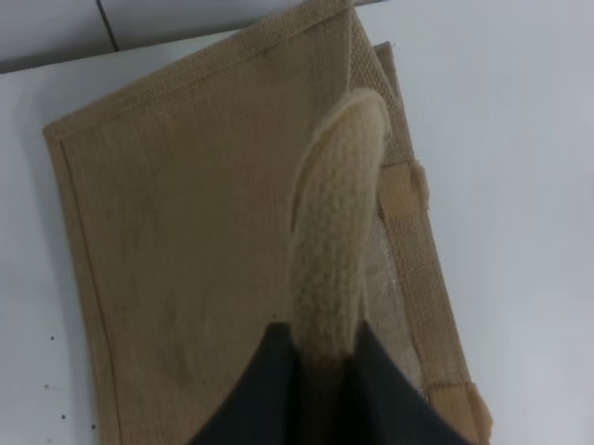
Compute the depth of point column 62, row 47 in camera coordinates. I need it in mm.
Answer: 465 millimetres
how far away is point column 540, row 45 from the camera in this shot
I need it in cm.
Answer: 44 centimetres
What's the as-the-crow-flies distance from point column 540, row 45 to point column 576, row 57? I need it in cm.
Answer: 3 centimetres
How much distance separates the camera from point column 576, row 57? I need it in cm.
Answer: 45 centimetres
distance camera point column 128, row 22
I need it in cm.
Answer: 45 centimetres
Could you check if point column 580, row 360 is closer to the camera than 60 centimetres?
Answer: yep
